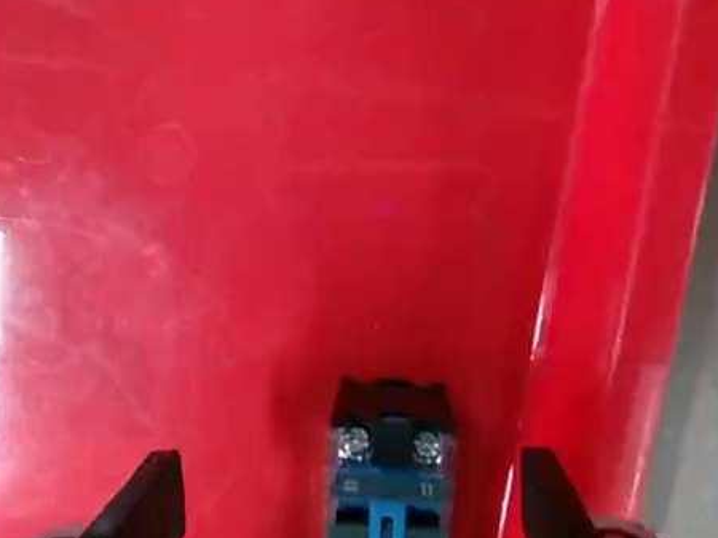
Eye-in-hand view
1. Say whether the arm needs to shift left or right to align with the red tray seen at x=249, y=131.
left
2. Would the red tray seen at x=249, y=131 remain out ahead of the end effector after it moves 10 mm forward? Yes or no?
Yes
